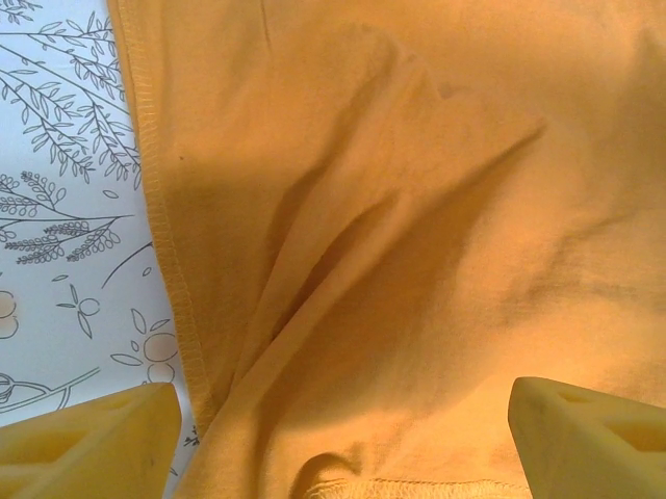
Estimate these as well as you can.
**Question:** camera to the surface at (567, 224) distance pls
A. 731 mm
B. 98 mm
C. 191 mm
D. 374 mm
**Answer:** C

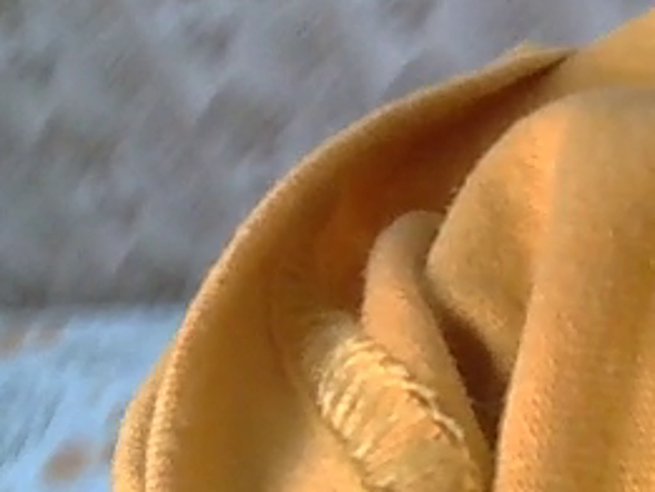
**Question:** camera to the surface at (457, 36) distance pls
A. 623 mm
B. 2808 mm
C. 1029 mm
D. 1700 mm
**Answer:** A

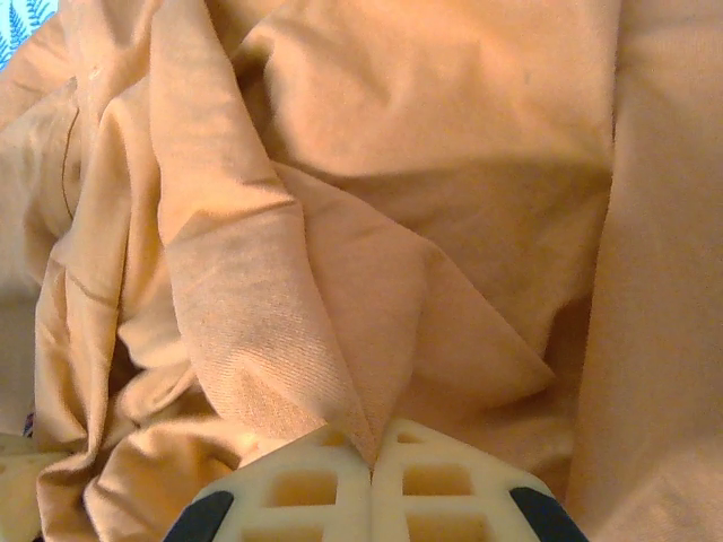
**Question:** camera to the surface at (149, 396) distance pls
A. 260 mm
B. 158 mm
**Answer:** B

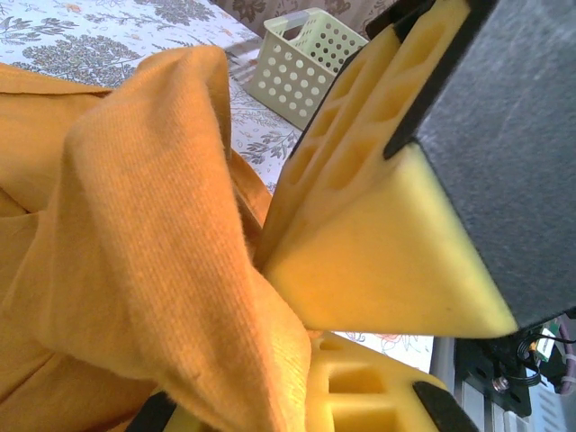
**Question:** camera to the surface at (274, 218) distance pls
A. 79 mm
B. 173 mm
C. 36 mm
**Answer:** A

